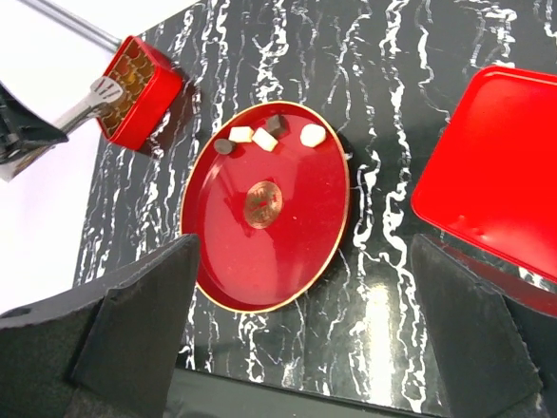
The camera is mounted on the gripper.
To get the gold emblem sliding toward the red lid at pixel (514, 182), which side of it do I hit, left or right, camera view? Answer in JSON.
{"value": "left"}
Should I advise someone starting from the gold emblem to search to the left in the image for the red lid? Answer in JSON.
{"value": "no"}
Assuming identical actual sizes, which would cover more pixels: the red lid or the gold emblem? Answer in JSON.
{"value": "the red lid"}
